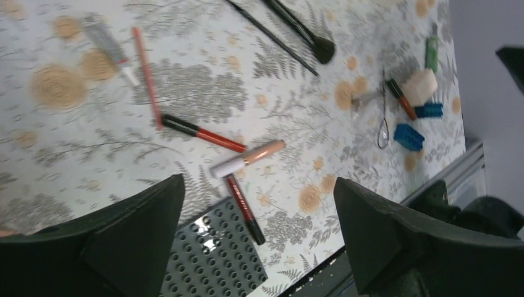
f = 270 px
Depth-wise, along the approach, the thin pink pencil at (137, 33) lies in front of the fingers by 18.4 cm.
Taken left-right from the claw, the thin pink pencil at (137, 33) is located 12.7 cm to the left.
